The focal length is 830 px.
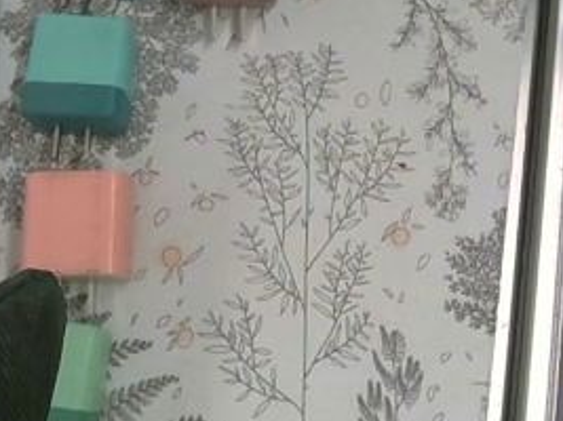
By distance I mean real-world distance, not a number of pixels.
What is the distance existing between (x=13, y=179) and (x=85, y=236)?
0.182 feet

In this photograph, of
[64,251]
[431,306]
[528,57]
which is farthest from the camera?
[528,57]

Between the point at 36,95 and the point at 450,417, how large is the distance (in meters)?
0.21

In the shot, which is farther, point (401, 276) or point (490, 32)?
point (490, 32)

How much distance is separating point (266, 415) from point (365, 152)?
0.12m

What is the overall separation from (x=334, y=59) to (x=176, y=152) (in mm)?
81

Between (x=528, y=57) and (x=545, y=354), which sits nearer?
(x=545, y=354)

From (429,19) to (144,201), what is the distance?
151mm

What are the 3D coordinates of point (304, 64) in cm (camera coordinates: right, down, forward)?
(1.1, -6.5, 36.7)

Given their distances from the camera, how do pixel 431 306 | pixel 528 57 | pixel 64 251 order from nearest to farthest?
pixel 64 251
pixel 431 306
pixel 528 57

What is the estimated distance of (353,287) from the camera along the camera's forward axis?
346 millimetres

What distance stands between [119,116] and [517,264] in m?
0.18

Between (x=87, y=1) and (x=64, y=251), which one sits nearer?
(x=64, y=251)

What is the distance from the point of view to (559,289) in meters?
0.35

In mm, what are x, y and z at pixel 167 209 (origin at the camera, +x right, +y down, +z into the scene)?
(-48, -1, 353)

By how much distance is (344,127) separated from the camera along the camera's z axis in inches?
14.20

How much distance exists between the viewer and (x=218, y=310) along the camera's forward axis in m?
0.34

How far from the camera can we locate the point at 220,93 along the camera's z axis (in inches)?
14.33

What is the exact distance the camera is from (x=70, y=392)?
311 mm

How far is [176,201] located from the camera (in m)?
0.35

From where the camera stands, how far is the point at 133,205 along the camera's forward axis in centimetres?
35.3

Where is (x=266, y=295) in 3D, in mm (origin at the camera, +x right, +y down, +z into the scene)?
(-6, 35, 345)

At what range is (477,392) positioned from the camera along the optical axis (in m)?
0.34
